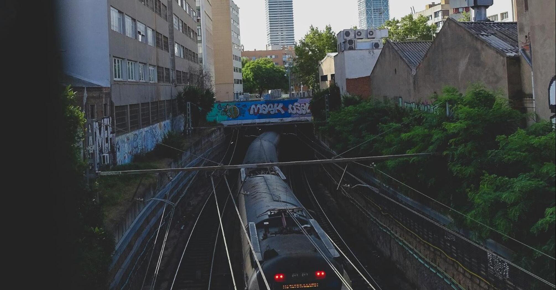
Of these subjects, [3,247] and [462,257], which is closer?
[3,247]

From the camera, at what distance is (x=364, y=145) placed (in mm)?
21625

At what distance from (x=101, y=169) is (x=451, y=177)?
14.3 meters

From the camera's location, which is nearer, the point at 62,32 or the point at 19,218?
the point at 19,218

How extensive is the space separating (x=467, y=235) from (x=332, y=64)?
39.0 metres

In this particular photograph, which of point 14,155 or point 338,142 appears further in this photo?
point 338,142

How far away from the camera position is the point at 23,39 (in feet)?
40.3

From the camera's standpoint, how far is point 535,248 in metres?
9.07

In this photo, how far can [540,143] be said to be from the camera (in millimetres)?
9930

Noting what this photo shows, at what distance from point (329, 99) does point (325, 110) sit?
4153 millimetres

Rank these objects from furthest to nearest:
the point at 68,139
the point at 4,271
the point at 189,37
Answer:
the point at 189,37 → the point at 68,139 → the point at 4,271

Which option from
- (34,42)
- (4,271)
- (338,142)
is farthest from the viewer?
(338,142)

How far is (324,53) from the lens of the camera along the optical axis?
6738 centimetres

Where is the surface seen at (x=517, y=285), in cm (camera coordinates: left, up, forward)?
(-458, -268, 1004)

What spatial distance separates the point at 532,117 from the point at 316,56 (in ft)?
182

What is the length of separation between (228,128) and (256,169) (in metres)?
28.7

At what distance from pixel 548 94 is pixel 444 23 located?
7.24 metres

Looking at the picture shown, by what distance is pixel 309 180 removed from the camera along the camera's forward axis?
3447 centimetres

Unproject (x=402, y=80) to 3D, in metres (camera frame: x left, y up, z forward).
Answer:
(-5.78, 3.01, 24.42)

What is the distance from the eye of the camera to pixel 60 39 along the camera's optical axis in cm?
1862

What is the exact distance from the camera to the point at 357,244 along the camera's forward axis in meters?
19.8

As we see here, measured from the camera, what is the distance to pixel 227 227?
23078mm

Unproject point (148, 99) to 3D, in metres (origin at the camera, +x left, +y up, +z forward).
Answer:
(7.61, 2.69, 30.97)
